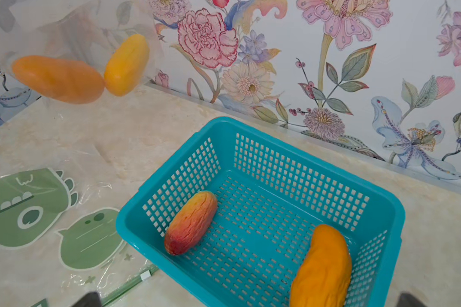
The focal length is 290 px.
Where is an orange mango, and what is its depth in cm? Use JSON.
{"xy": [189, 226], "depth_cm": 45.7}
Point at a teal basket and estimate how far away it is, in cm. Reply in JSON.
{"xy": [280, 191], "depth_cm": 54.2}
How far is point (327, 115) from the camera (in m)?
0.615
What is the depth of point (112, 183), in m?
0.580
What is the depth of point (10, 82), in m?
0.723
